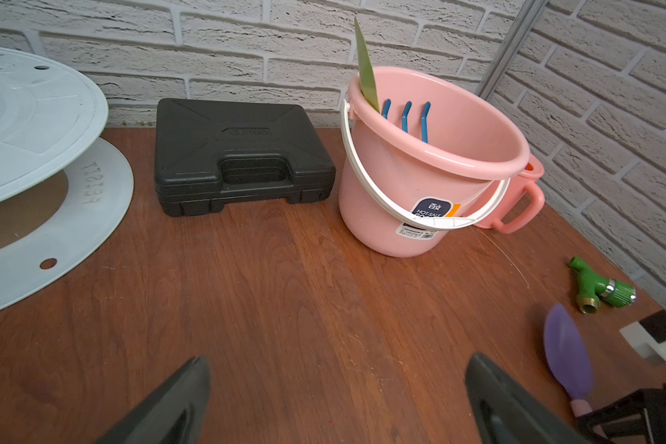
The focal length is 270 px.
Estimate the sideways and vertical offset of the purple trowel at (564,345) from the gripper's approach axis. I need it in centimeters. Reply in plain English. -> To line the gripper up with the purple trowel at (564,345) in its own frame, it should move 29.0 centimeters to the right and 21.2 centimeters down.
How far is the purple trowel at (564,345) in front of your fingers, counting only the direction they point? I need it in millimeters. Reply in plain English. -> Ignoring sideways offset, the purple trowel at (564,345) is ahead of the fingertips along the gripper's axis by 171 millimeters.
